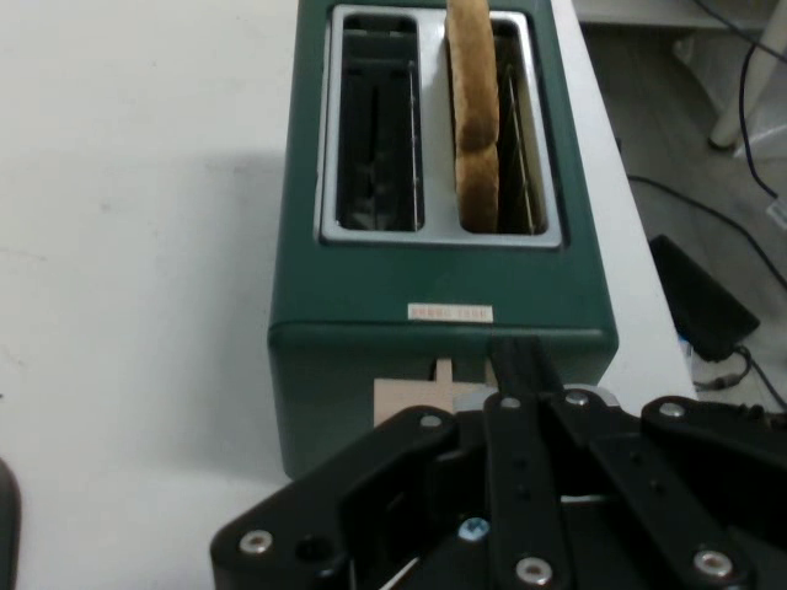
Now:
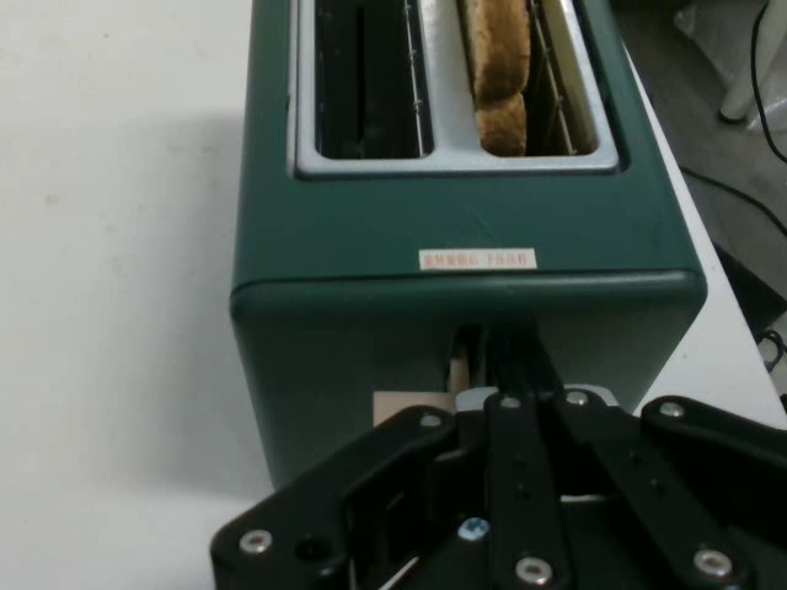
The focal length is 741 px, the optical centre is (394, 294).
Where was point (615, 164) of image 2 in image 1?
[559, 243]
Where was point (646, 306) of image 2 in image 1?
[572, 353]
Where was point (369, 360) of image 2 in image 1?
[367, 381]
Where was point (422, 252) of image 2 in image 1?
[410, 305]
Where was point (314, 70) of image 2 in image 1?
[336, 155]
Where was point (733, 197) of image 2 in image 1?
[716, 221]
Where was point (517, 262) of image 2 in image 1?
[479, 316]
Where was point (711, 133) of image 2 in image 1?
[700, 158]
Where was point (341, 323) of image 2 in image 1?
[348, 355]
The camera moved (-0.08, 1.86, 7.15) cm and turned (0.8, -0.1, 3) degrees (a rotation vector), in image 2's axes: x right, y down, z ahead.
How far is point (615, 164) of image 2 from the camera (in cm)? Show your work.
In image 1: (559, 243)
Lens distortion: small
With the camera's turn undone = (559, 243) rotated by (-0.8, 0.1, -3) degrees = (558, 245)
Parallax in y = 245 - 164 = 81 px
Pixels from centre = 245 - 294 = -49 px
Depth = (focal length · move down - pixels from centre · move ahead) / parallax = (741 · 1.86 - (-49) · 7.15) / 81 = (1378.26 - (-350.35)) / 81 = 1728.61 / 81 = 21.3 cm
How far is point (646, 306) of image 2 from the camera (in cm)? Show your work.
In image 1: (572, 353)
Lens distortion: small
With the camera's turn undone = (572, 353) rotated by (-0.8, 0.1, -3) degrees = (577, 354)
Parallax in x = 577 - 646 = -69 px
Pixels from centre = 577 - 394 = 183 px
Depth = (focal length · move right - pixels from centre · move ahead) / parallax = (741 · (-0.08) - 183 · 7.15) / (-69) = (-59.28 - 1308.45) / (-69) = -1367.73 / (-69) = 19.8 cm
